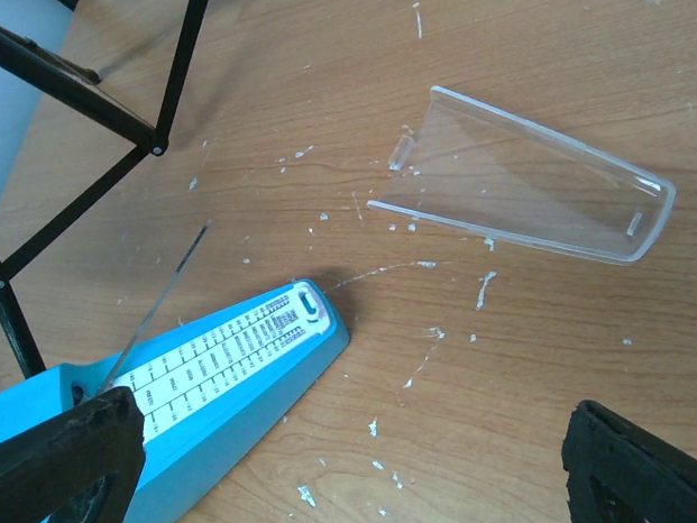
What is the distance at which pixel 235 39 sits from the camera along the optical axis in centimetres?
40.9

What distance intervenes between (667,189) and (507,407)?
0.388 feet

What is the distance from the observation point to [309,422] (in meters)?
0.247

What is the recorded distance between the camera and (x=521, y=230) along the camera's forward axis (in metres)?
0.217

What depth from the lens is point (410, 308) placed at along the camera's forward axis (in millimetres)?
236

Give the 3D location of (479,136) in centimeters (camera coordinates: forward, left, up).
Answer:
(24.4, -7.3, 7.0)

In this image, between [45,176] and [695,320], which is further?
[45,176]

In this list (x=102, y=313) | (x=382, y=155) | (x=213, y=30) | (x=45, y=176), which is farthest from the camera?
(x=45, y=176)

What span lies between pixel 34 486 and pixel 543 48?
277 millimetres

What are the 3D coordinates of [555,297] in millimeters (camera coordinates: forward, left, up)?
(199, -94, -17)

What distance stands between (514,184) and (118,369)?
231mm

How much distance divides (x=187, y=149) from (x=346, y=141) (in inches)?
6.89

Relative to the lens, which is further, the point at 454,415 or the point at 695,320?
the point at 454,415

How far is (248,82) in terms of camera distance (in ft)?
1.234

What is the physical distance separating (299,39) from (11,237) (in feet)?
1.480

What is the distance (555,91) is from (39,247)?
1.113 feet

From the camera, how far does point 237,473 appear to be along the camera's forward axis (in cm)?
26.2

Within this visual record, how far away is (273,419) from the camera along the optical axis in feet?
0.803

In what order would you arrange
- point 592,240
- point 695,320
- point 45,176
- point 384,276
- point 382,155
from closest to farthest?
point 695,320 < point 592,240 < point 384,276 < point 382,155 < point 45,176

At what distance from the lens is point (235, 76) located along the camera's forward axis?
15.33 inches

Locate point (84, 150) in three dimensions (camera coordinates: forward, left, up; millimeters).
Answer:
(509, 308, 129)

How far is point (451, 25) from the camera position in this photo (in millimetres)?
278
